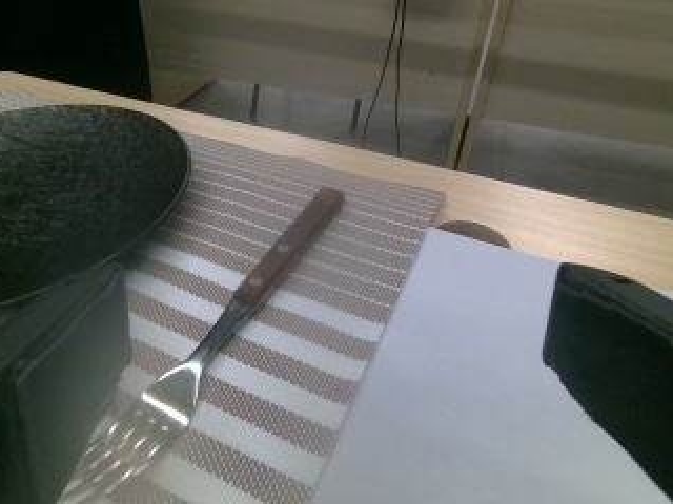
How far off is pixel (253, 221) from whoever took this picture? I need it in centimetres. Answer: ~26.4 centimetres
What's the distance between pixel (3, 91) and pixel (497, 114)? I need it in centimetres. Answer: ~122.8 centimetres
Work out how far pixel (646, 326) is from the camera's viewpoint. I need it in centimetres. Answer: ~7.4 centimetres
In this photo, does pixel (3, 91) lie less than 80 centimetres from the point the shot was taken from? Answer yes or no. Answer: yes
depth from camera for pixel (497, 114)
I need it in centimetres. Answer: ~133.2 centimetres
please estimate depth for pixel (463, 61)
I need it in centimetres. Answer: ~125.3 centimetres
